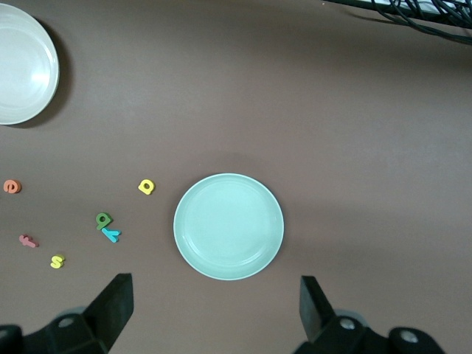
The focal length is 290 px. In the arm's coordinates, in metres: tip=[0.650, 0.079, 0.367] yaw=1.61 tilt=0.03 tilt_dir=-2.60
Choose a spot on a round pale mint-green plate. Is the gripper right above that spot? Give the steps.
Round pale mint-green plate: at (228, 220)
Where the gripper would land: (233, 193)
Error right in the image ≈ -0.008 m
Error up in the image ≈ -0.053 m
Image right, in the arm's axes = (cos(yaw), sin(yaw)) = (cos(1.61), sin(1.61)) = (-0.039, 0.999)
Image up, in the arm's axes = (-sin(yaw), cos(yaw)) = (-0.999, -0.039)
Move = error right × image right + error up × image up = -0.008 × (-0.039, 0.999) + (-0.053) × (-0.999, -0.039) = (0.053, -0.006) m
Target = tip + move = (0.650, 0.079) + (0.053, -0.006) = (0.703, 0.073) m
Length of the move = √(0.053² + (-0.006)²) = 0.053 m
Lined up (within 0.02 m)? 0.053 ≥ 0.02, so no
